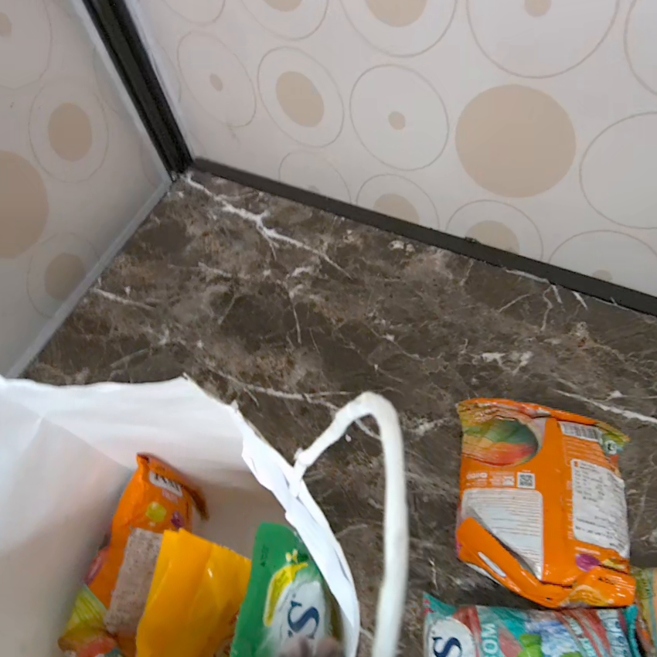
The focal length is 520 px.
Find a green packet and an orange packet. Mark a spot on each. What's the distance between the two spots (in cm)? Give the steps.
Green packet: pixel (288, 608), depth: about 25.4 cm
Orange packet: pixel (540, 522), depth: about 36.6 cm
Difference in the image plane: about 17.3 cm
Depth difference = 36.6 - 25.4 = 11.2 cm
Straight-line distance = sqrt(difference in the image plane^2 + depth difference^2) = sqrt(17.3^2 + 11.2^2) = 20.6 cm
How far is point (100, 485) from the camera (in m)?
0.340
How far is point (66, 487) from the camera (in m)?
0.313
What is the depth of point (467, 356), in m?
0.485
